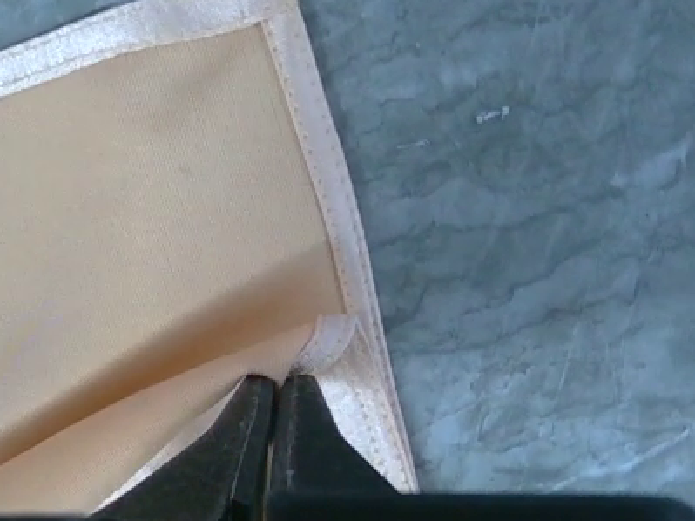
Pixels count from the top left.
What's the depth to pixel column 216, row 286 in cm? -> 16.6
How far is pixel column 526, row 2 from me, looking through this camera in cm? -> 15.5
How far away from the viewer does pixel column 492, row 446 sit in cm? -> 18.3
farther from camera: pixel column 283, row 103 or pixel column 185, row 495? -> pixel column 283, row 103
Need depth of pixel column 323, row 279 from the camera. I need it in cm. -> 16.7
Estimate, in the real 3D scene, the distance from pixel column 406, row 293 to pixel column 526, row 2. I need it in cm. -> 6.5
Work out how far pixel column 406, row 293 is from the camera's viewpoint. I need it in cm. -> 17.0
